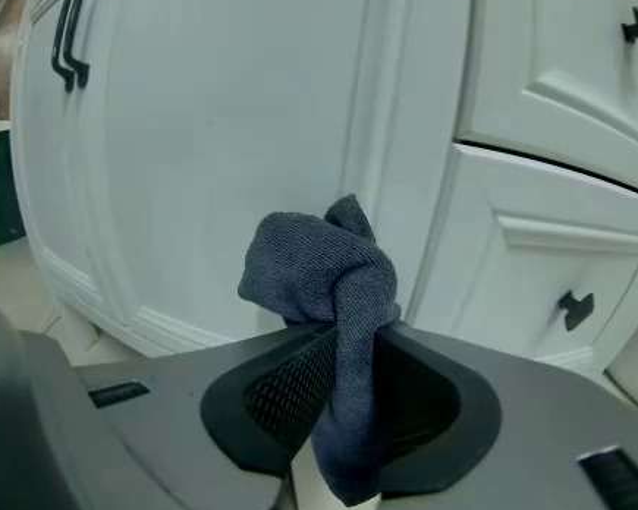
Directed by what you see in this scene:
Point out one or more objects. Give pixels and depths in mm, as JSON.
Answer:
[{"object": "dark blue cloth", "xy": [324, 276], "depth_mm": 101}]

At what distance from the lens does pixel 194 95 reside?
0.10 metres

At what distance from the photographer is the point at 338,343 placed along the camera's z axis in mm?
101

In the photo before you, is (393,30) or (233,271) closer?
(393,30)

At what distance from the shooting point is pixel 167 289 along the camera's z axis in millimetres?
174

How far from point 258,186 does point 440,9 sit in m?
0.12

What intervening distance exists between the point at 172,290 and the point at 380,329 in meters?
0.17

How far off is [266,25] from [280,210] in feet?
0.31

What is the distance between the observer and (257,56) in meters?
0.08

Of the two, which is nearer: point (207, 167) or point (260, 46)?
point (260, 46)

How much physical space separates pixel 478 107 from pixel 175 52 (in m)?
0.16

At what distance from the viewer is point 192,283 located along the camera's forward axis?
0.530ft

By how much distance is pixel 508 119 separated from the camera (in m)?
0.06

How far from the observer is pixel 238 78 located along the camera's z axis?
0.283ft

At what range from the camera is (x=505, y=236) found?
3.60 inches

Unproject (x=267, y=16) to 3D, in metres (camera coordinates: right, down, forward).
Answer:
(-0.030, -0.109, 0.068)

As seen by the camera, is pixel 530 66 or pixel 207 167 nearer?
pixel 530 66

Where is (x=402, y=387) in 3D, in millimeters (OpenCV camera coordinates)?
(32, 56, 83)
